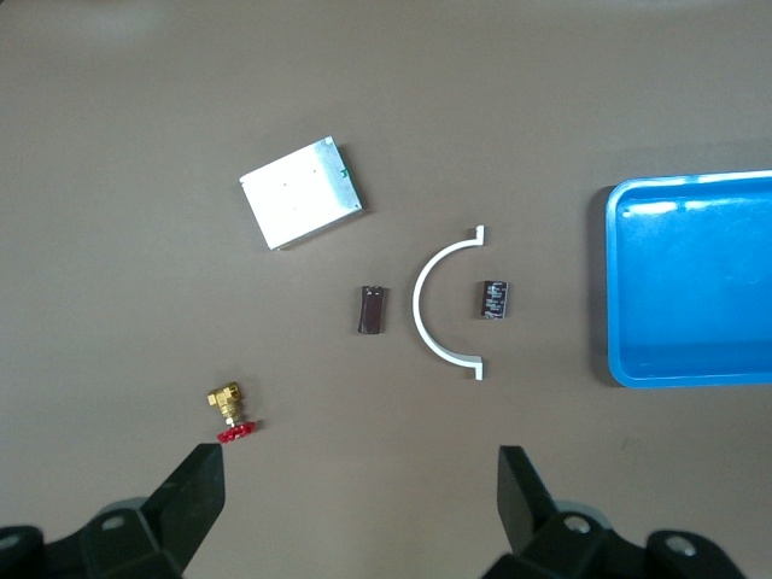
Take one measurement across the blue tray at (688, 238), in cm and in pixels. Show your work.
Real size ≈ 25.9 cm
Opposite edges: (688, 177), (692, 385)
Apparent size = √((692 - 688)² + (385 - 177)²) = 208 px
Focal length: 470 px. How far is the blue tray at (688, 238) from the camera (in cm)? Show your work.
Depth = focal length · real size / apparent size = 470 · 25.9 / 208 = 58.5 cm
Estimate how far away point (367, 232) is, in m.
0.627
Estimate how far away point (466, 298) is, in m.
0.626
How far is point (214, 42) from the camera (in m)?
0.618
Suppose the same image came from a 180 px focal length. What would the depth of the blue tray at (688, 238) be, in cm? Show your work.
Depth = focal length · real size / apparent size = 180 · 25.9 / 208 = 22.4 cm
